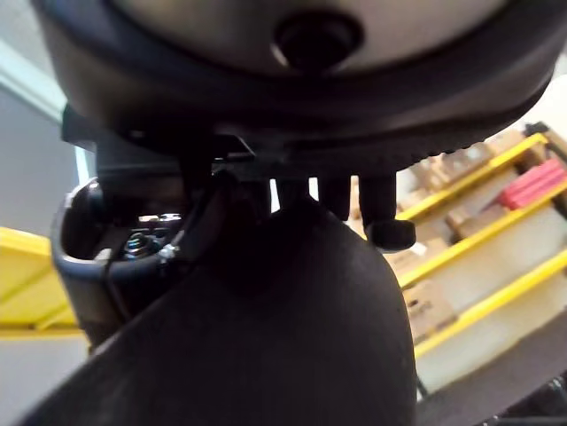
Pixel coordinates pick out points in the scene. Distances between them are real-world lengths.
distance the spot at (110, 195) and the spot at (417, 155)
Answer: Around 8.1 cm.
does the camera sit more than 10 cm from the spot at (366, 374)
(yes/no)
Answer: No.
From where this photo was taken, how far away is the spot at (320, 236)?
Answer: Around 8.8 cm.
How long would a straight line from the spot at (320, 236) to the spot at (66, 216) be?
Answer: Around 7.0 cm.
